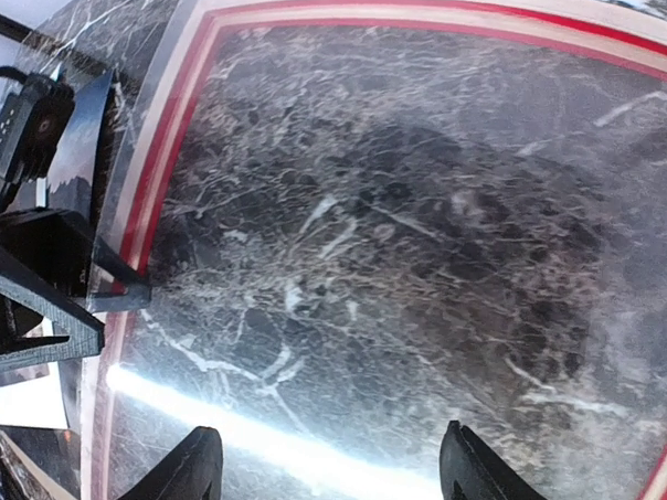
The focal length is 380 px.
Question: Distance of pixel (531, 210) from camera < 7 cm?
Answer: No

Question: Identify the one closer to the camera: pixel (84, 103) or pixel (541, 34).
Answer: Pixel (541, 34)

Question: Give me the depth of pixel (287, 496). A rough figure will do.
Answer: 17 cm

